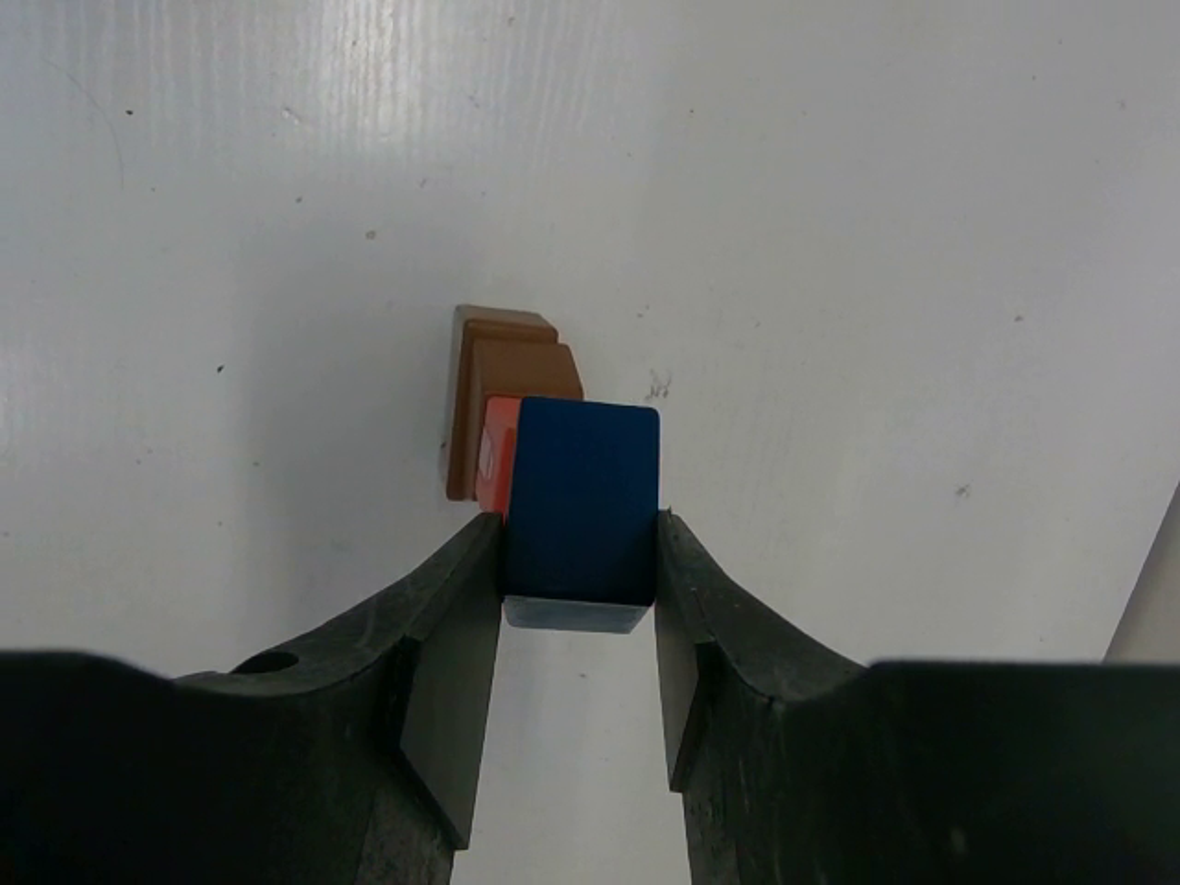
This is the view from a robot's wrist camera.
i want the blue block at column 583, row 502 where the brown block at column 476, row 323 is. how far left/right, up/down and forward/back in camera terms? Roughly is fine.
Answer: Left: 0.03 m, up: 0.05 m, forward: 0.08 m.
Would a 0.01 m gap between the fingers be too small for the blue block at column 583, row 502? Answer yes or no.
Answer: Yes.
